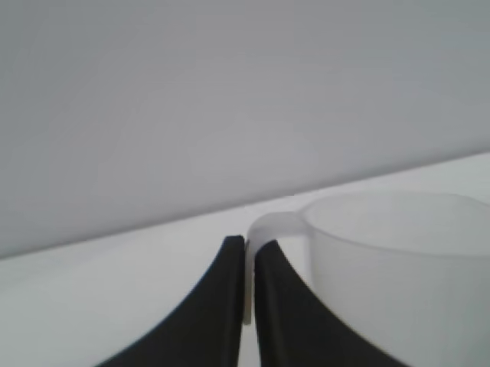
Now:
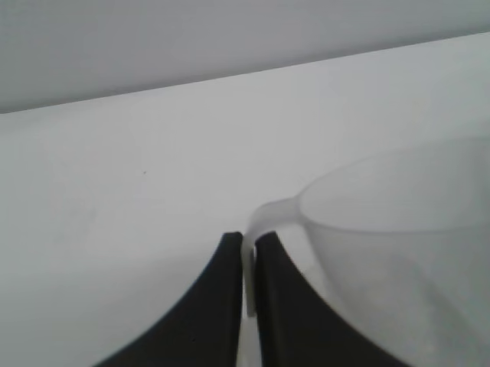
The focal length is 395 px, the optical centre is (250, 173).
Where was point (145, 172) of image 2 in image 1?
hidden
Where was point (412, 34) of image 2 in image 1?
[411, 166]
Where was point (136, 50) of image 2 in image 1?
[174, 196]
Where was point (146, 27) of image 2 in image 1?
[183, 179]
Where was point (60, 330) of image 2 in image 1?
out of view
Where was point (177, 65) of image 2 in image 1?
[208, 205]
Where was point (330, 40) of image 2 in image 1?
[339, 176]
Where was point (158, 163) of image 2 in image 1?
hidden
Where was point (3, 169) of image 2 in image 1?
[65, 319]
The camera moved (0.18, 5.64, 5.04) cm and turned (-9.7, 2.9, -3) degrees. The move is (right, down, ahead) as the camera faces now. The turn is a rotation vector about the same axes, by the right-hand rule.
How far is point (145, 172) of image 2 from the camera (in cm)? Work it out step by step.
Match in image 1: hidden, so can't triangulate
Depth ≈ 25.2 cm
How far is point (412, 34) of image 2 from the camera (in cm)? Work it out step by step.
Match in image 1: (411, 166)
Lens distortion: small
Corrected for the turn = (411, 166) rotated by (9.7, -2.9, 3) degrees = (392, 107)
Parallax in y = 107 - 34 = 73 px
Pixels from centre = 107 - 173 = -66 px
Depth = (focal length × move down - pixels from centre × move ahead) / parallax = (395 × 5.64 - (-66) × 5.04) / 73 = (2227.8 - (-332.64)) / 73 = 2560.44 / 73 = 35.1 cm
